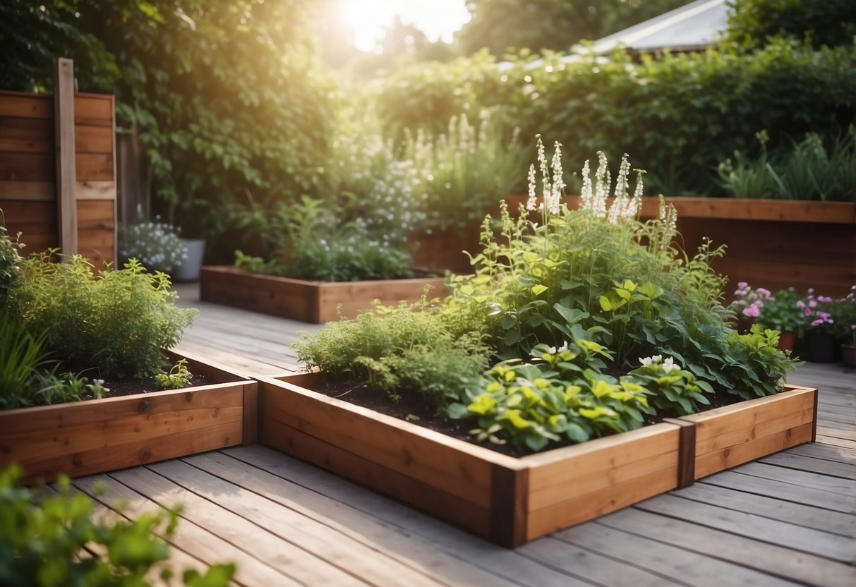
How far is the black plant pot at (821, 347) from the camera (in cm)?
493.0
